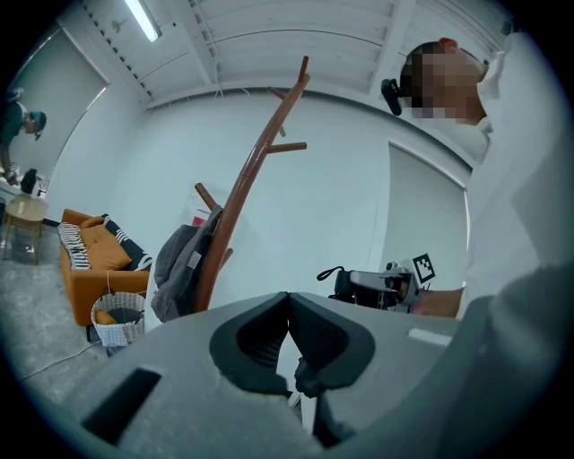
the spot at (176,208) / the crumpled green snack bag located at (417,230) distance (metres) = not in the image
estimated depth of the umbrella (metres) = not visible
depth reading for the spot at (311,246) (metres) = 0.849
